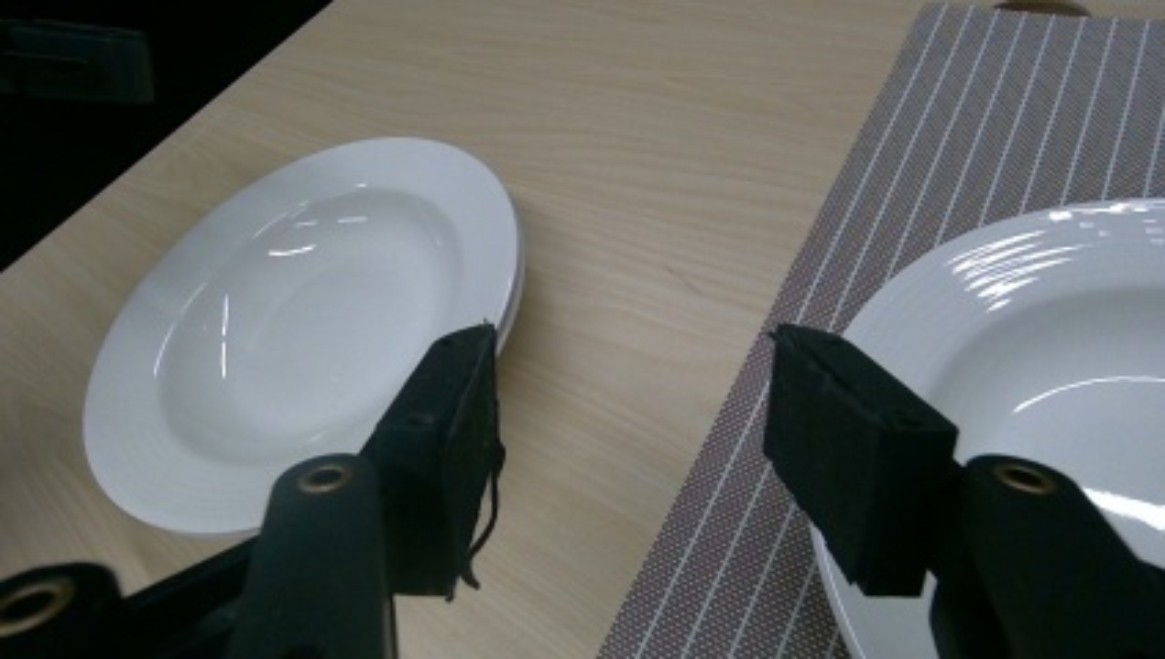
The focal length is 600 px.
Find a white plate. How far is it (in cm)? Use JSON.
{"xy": [353, 259], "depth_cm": 32.1}
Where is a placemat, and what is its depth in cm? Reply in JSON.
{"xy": [1012, 127], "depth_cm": 27.7}
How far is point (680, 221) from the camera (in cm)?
29.6
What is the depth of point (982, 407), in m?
0.20
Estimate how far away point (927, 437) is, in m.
0.07
